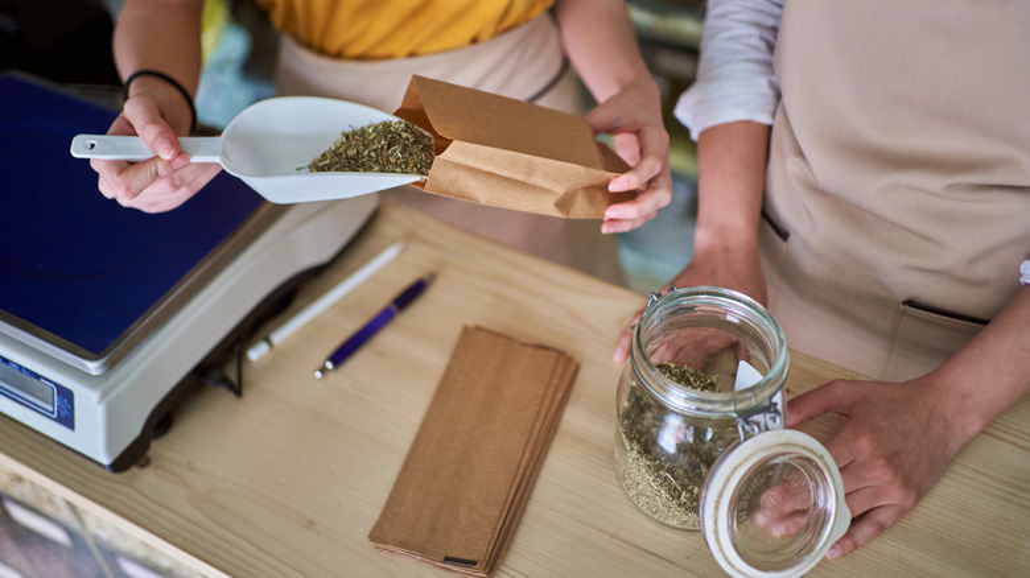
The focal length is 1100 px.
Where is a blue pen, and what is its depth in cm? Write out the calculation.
Position in the image: (375, 325)
Edges: (316, 376), (435, 273)
Size in the image = √((435 - 316)² + (376 - 273)²) = 157 px
Physical size ≈ 12.9 cm
Distance = focal length × physical size / size in the image = 1100 × 12.9 / 157 = 90.4 cm
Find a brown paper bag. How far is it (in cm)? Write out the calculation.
Position in the image: (511, 153)
Edges: (398, 111), (635, 195)
Size in the image = √((635 - 398)² + (195 - 111)²) = 251 px
Physical size ≈ 18.2 cm
Distance = focal length × physical size / size in the image = 1100 × 18.2 / 251 = 79.8 cm
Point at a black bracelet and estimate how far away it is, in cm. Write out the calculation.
Position in the image: (171, 82)
Edges: (135, 71), (196, 110)
Size in the image = √((196 - 135)² + (110 - 71)²) = 72 px
Physical size ≈ 5.9 cm
Distance = focal length × physical size / size in the image = 1100 × 5.9 / 72 = 90.1 cm
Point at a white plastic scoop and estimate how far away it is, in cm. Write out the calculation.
Position in the image: (270, 149)
Edges: (71, 144), (420, 178)
Size in the image = √((420 - 71)² + (178 - 144)²) = 351 px
Physical size ≈ 25.6 cm
Distance = focal length × physical size / size in the image = 1100 × 25.6 / 351 = 80.2 cm
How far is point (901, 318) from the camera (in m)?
0.939
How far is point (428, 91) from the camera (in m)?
0.771
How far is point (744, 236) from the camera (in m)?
0.944
